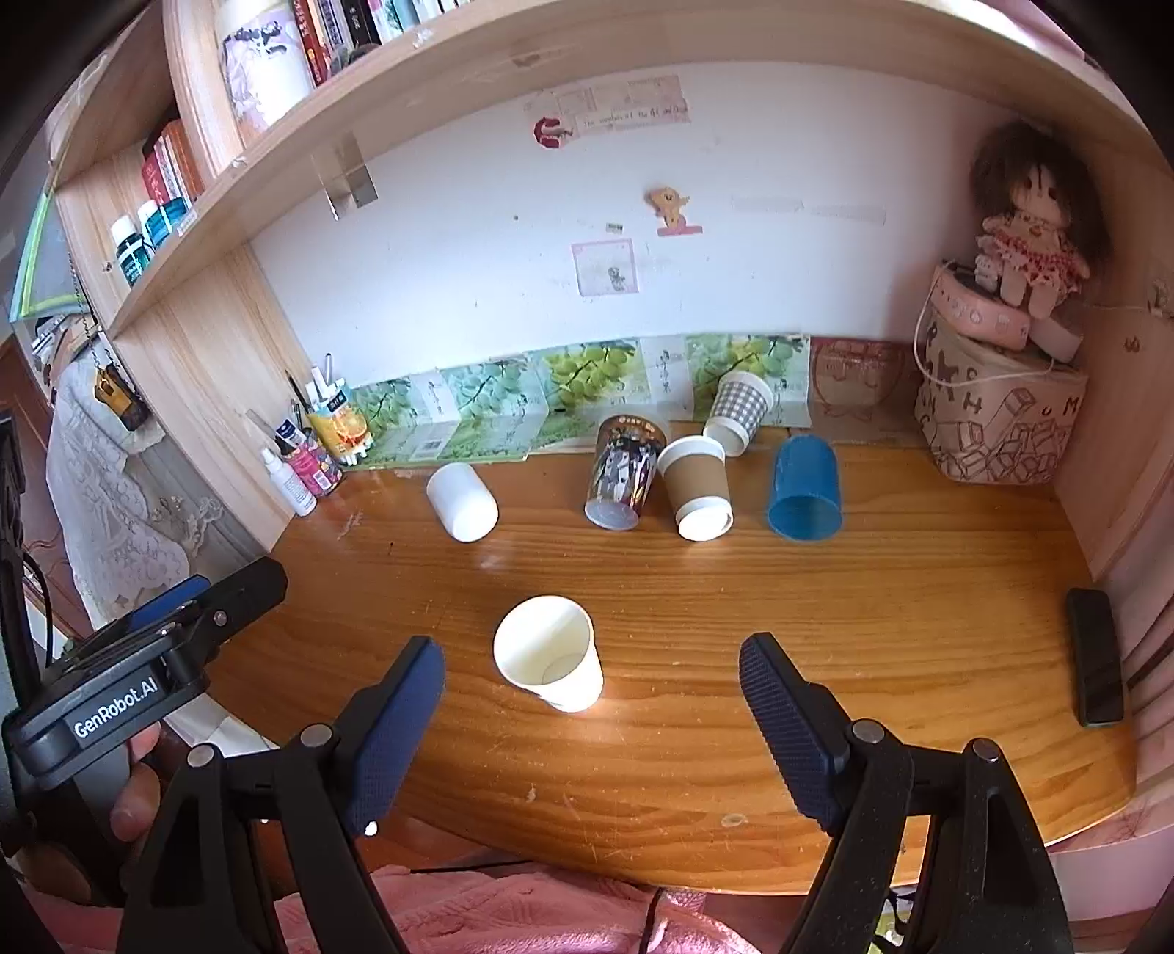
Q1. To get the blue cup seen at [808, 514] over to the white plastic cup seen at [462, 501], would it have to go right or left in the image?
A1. Left

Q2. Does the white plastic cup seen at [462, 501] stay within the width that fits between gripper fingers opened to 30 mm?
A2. No

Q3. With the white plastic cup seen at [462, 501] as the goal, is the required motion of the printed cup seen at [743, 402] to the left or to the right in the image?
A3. Left

